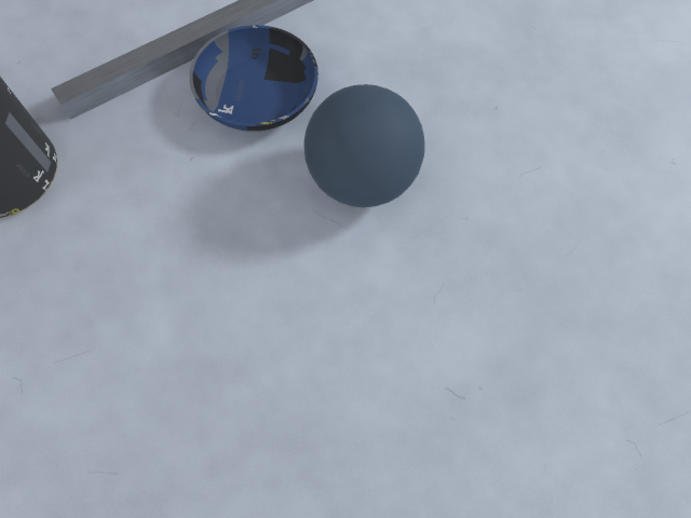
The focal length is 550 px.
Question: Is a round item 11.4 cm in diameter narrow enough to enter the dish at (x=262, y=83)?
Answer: no

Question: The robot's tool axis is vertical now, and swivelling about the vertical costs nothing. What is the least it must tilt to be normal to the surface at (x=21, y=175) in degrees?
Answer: 90°

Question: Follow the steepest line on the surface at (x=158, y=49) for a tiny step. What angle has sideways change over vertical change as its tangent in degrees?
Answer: 90°

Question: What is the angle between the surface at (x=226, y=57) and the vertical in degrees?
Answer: 45°

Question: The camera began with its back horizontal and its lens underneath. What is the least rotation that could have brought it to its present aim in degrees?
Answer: 23°

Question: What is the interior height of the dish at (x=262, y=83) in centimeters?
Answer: 1.6 cm

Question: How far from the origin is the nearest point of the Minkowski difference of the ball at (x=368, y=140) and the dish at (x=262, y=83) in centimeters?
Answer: 2.1 cm

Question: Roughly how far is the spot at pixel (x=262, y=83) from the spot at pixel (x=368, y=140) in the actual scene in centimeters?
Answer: 12.2 cm

